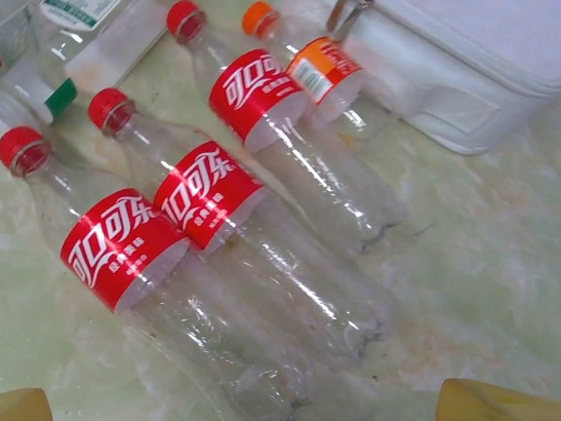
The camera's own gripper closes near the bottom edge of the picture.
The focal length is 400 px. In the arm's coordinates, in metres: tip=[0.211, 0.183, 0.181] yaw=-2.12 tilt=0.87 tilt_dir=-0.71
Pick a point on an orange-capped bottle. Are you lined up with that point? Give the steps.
Orange-capped bottle: at (320, 72)
Spot straight below the gripper: (193, 419)
Offset right in the image: about 0.086 m
Offset up in the image: about 0.238 m
Image right, in the arm's axes = (cos(yaw), sin(yaw)) = (cos(-2.12), sin(-2.12)) = (-0.522, -0.853)
Image up, in the arm's axes = (-sin(yaw), cos(yaw)) = (0.853, -0.522)
Move = offset right * image right + offset up * image up = 0.086 * (-0.522, -0.853) + 0.238 * (0.853, -0.522) = (0.158, -0.198) m
New position = tip + move = (0.211, 0.183) + (0.158, -0.198) = (0.369, -0.015) m
Length of the move = sqrt(0.158^2 + (-0.198)^2) = 0.253 m
Lined up (within 0.02 m)? 0.253 >= 0.02, so no
